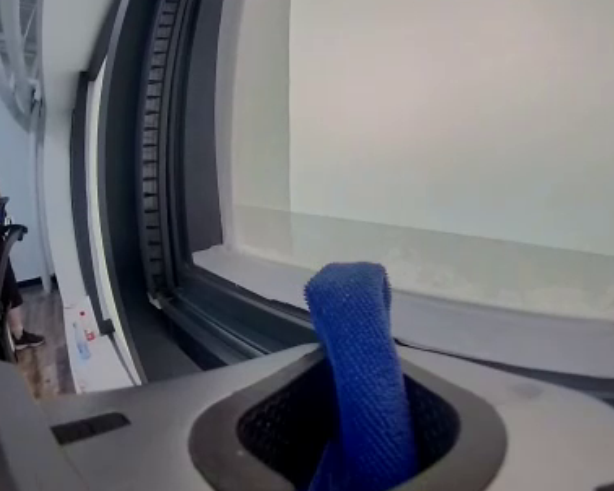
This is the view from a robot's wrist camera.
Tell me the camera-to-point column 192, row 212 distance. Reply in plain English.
The range from the camera to point column 192, row 212 is 22.7 cm.
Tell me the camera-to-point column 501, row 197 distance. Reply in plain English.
The range from the camera to point column 501, row 197 is 10.4 cm.
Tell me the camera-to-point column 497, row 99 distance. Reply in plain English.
The range from the camera to point column 497, row 99 is 9.3 cm.
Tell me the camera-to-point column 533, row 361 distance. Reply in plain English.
The range from the camera to point column 533, row 361 is 7.1 cm.
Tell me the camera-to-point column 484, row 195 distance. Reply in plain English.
The range from the camera to point column 484, row 195 is 11.0 cm.
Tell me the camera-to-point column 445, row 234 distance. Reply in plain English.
The range from the camera to point column 445, row 234 is 12.9 cm.
